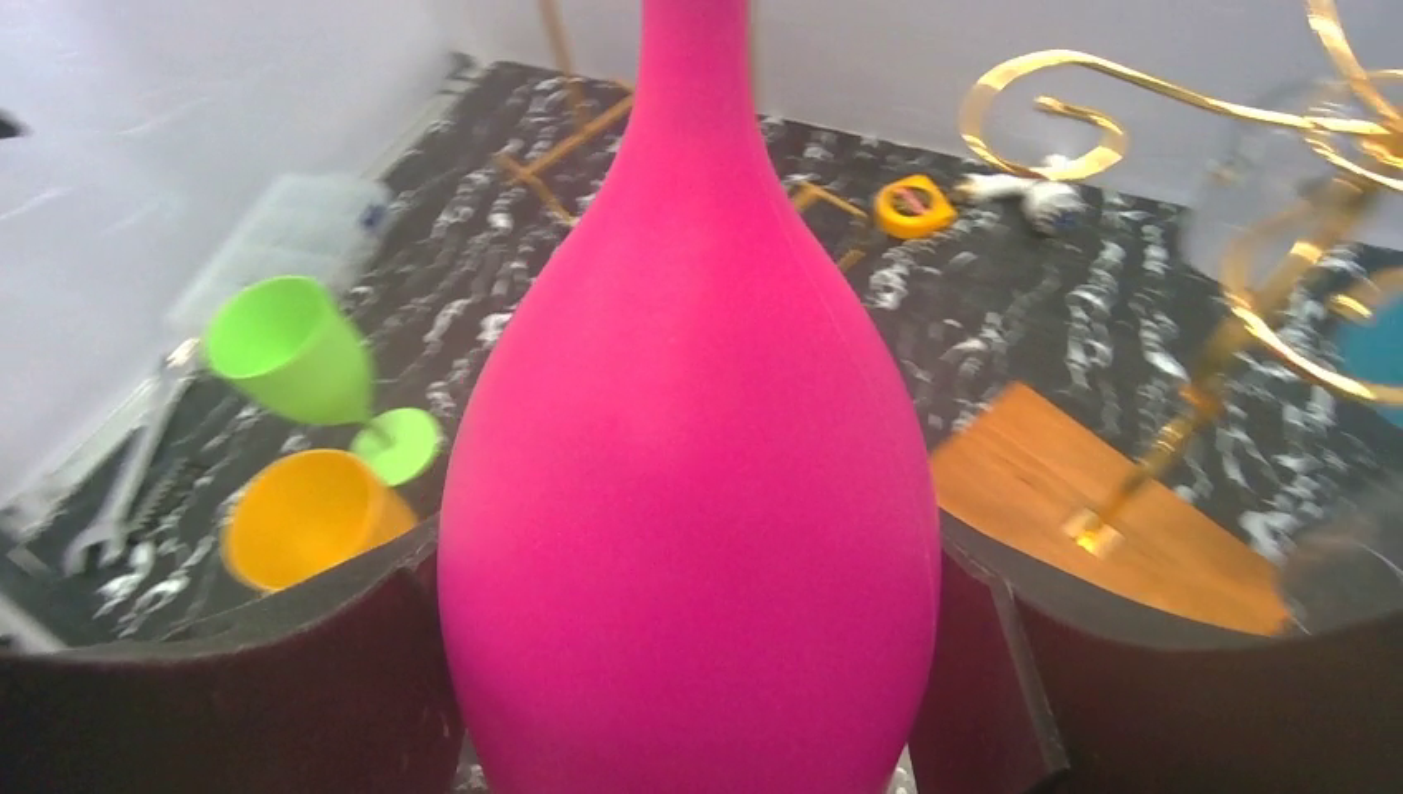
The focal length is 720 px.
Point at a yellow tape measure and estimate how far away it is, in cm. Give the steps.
Position in the image: (914, 205)
Edge pixels: (879, 225), (941, 194)
Apparent span = sqrt((941 - 879)**2 + (225 - 194)**2) = 69 px
Actual span ~ 6.3 cm
Distance from the camera = focal length * actual span / apparent span = 720 * 6.3 / 69 = 65.7 cm
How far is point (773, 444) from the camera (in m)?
0.075
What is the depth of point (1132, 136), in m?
0.602
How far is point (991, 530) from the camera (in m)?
0.472
